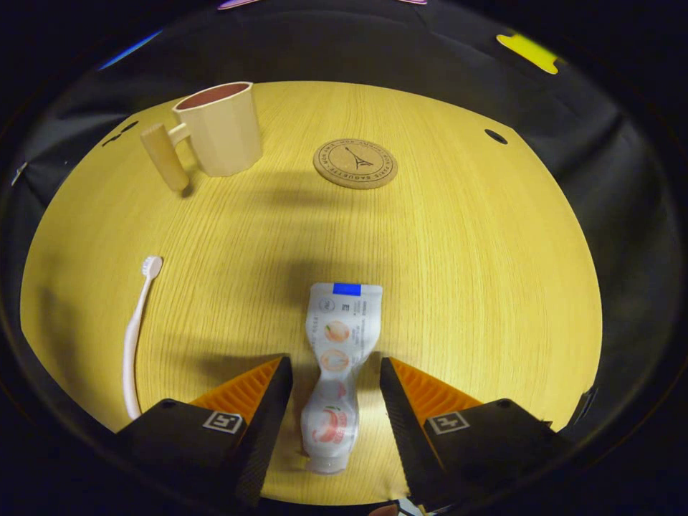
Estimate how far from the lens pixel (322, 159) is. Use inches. 8.8
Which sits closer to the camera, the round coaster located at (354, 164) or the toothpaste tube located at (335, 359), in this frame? toothpaste tube
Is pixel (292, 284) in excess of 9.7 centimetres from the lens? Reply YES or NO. YES
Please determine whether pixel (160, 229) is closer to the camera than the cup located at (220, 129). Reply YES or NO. NO
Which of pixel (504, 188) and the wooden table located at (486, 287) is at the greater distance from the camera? pixel (504, 188)
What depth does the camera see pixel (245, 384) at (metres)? 0.099
